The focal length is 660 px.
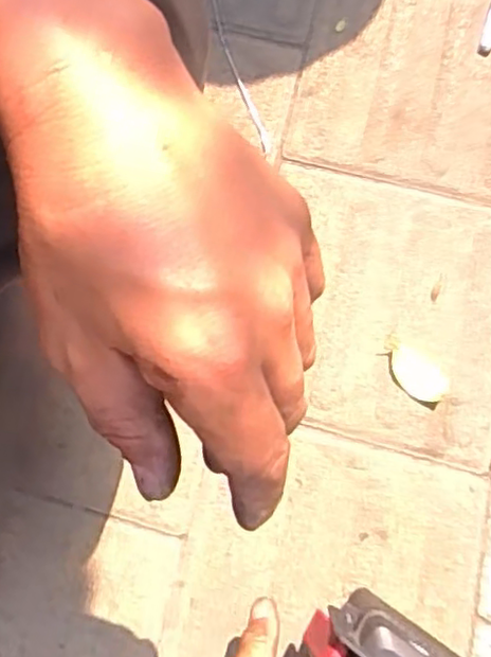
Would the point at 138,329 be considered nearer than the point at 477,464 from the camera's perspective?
Yes

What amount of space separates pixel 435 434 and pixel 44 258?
0.50 meters

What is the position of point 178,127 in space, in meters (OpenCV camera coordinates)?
(-0.021, -0.063, 0.196)

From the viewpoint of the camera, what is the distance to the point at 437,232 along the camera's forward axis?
64.3 cm

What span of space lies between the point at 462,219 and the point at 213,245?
1.672ft

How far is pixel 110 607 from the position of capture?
63.5 centimetres

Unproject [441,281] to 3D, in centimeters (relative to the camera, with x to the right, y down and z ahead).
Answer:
(18.7, -5.0, 63.7)

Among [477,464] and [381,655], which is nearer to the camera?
[381,655]

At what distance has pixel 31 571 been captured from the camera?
2.098ft

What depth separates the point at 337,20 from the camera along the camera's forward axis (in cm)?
67.0

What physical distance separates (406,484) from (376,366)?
103 mm

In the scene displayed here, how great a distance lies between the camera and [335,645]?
1.708ft

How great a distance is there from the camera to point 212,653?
62.5 centimetres

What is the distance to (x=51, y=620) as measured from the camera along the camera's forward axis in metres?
0.63

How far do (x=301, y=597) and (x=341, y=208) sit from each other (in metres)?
0.35

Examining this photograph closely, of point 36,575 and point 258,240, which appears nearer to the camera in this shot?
point 258,240

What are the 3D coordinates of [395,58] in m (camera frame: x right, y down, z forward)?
(0.160, -0.288, 0.660)

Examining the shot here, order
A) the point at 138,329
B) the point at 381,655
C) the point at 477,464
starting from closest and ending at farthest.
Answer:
the point at 138,329
the point at 381,655
the point at 477,464

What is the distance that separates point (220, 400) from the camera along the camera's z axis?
195mm

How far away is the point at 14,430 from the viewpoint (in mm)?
648

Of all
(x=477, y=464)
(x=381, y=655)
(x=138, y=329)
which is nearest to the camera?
(x=138, y=329)

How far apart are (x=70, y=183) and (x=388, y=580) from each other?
1.747 ft

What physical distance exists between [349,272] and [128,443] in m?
0.45
